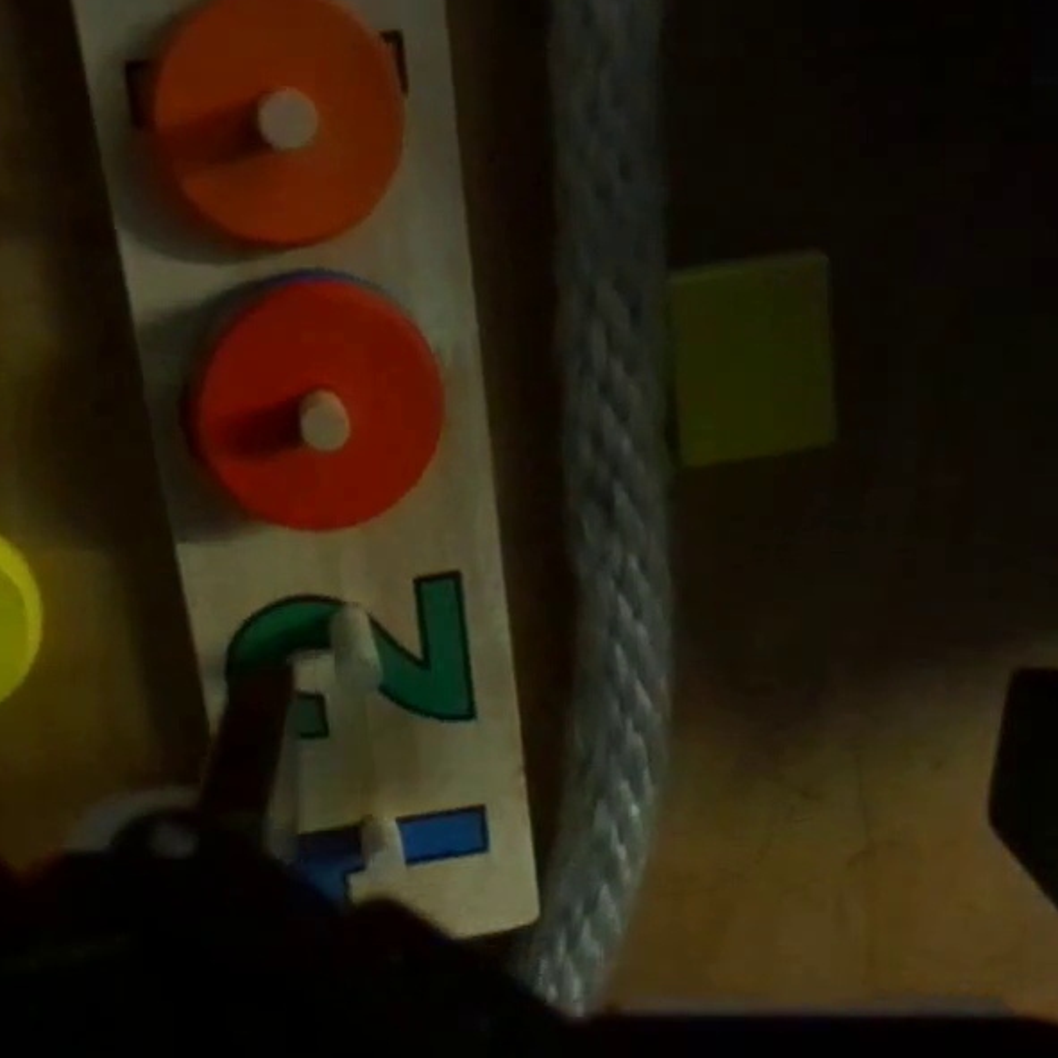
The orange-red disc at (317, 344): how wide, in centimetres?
3.6 centimetres.
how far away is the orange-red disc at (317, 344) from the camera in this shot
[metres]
0.187 metres.
